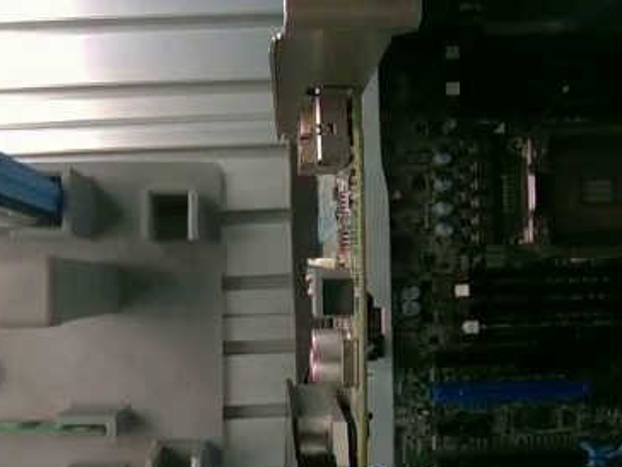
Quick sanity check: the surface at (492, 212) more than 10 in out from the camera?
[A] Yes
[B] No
[A]
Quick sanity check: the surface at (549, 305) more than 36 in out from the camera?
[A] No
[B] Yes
[A]
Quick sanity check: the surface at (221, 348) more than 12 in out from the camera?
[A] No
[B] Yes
[B]
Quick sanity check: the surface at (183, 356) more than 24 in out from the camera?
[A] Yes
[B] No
[B]
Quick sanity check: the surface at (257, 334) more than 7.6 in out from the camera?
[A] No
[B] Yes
[B]
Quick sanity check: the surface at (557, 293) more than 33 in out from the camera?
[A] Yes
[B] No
[B]
